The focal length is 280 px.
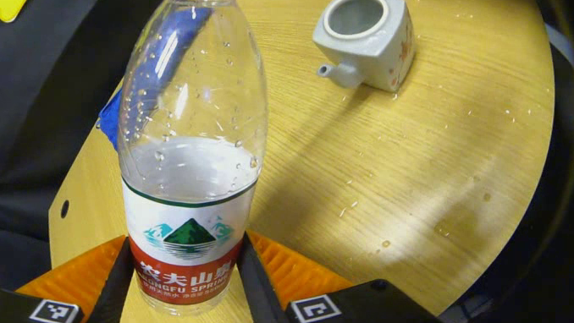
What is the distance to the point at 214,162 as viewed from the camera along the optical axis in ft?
0.30

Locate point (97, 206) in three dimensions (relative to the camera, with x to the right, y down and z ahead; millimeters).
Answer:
(-309, 99, 371)

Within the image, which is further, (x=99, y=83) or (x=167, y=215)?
(x=99, y=83)

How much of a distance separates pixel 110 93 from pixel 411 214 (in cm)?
65.2

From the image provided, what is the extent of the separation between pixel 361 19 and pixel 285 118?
4.58 inches

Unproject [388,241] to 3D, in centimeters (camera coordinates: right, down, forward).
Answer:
(6.7, 5.6, 15.6)

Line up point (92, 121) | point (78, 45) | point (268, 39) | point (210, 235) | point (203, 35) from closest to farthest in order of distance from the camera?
point (203, 35)
point (210, 235)
point (268, 39)
point (78, 45)
point (92, 121)

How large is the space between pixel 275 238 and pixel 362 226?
6.6 cm

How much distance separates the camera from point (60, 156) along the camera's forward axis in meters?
0.52

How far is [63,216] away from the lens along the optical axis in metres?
0.44

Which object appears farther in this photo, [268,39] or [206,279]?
[268,39]

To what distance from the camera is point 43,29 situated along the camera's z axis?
32.3 cm

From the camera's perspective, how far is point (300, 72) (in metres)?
0.25

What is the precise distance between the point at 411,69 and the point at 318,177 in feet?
0.39

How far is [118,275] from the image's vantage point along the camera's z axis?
0.09 m

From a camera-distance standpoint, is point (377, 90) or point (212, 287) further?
point (377, 90)

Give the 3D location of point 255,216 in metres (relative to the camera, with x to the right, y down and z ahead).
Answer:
(-0.023, 0.050, 0.212)

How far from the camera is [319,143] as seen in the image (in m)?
0.21

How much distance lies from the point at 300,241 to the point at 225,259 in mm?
75

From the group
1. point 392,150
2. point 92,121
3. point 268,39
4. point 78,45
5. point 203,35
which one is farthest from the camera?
point 92,121

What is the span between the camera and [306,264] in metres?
0.12

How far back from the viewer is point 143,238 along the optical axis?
101 mm

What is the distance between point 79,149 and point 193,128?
677 millimetres
